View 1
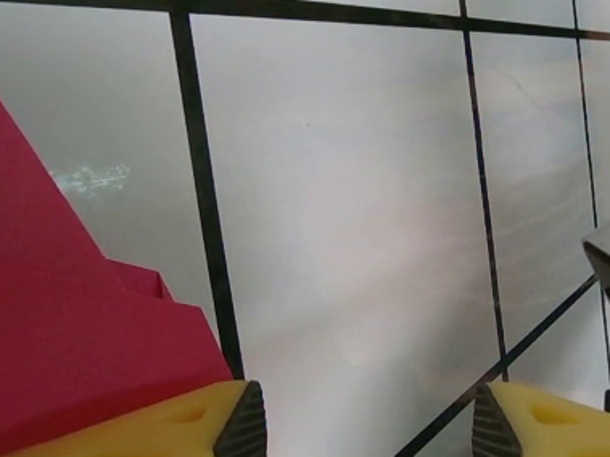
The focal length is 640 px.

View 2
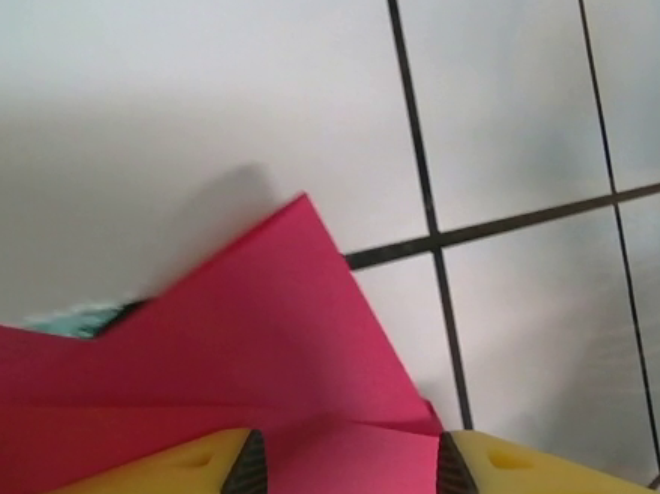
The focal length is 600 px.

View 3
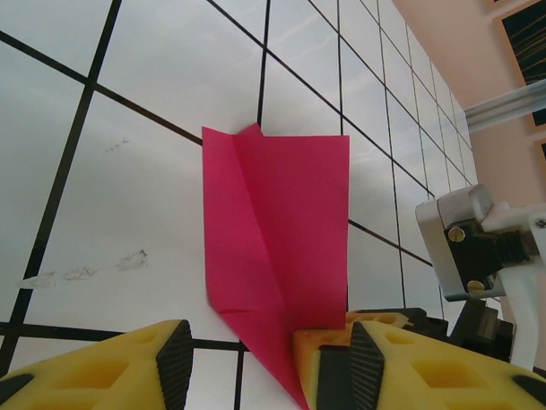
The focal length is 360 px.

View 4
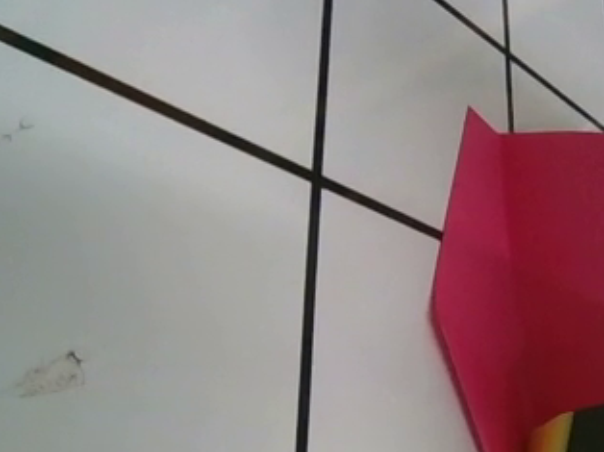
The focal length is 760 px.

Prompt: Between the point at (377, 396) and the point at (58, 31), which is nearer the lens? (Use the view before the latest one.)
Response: point at (377, 396)

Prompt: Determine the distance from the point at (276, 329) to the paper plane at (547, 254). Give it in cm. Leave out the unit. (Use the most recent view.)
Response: 12.2

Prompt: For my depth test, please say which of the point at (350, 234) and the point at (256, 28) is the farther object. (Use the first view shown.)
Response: point at (350, 234)

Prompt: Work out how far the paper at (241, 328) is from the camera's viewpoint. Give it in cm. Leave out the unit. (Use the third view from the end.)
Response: 10.4

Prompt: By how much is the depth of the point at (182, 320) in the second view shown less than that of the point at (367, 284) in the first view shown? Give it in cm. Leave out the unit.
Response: 4.2

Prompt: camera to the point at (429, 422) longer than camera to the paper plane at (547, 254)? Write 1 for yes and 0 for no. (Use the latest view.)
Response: 0

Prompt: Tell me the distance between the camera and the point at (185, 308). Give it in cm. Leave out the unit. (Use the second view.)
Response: 9.7

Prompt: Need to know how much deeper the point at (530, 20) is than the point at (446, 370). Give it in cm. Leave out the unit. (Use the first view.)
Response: 4.5

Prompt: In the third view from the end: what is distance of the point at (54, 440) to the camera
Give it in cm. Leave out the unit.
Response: 8.3

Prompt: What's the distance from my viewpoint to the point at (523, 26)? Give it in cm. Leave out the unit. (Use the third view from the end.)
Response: 17.6

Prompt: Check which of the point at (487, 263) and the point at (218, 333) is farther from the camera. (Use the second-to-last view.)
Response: point at (218, 333)

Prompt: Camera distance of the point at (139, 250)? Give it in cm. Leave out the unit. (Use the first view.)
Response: 9.7

